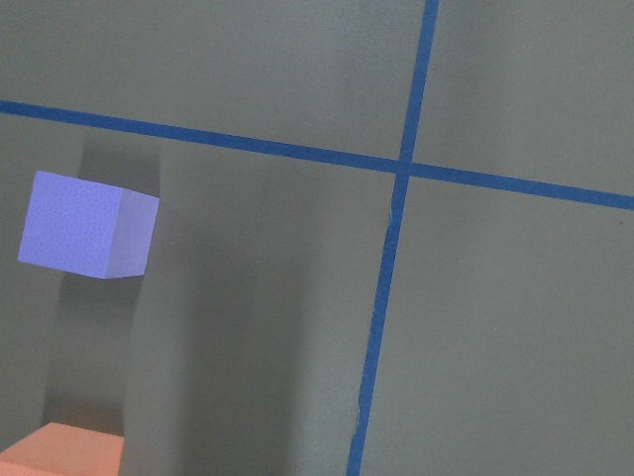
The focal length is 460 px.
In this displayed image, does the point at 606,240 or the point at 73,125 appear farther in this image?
the point at 73,125

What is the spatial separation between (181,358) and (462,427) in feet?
0.718

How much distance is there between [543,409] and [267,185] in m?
0.265

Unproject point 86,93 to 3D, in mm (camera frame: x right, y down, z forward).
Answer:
(-182, -112, 360)

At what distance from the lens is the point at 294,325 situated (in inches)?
13.73

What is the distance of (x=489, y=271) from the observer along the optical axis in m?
0.342

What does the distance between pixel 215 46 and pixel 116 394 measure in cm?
28.1

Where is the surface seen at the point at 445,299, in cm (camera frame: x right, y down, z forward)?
(9.6, 4.8, 34.3)

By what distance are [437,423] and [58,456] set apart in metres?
0.269

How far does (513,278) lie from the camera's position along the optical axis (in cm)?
34.1

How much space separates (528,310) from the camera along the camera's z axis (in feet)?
1.116

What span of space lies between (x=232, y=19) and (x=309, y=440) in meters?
0.329

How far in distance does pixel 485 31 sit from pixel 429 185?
0.124 metres

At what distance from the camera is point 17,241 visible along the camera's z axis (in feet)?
1.184

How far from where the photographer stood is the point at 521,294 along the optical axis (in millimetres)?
340

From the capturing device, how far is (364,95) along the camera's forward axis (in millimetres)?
348

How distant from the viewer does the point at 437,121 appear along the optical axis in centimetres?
34.5

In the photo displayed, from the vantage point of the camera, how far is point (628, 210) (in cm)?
33.7

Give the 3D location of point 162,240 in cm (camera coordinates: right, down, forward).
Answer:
(-12.0, 0.3, 35.5)

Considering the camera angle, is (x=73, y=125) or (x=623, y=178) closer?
(x=623, y=178)
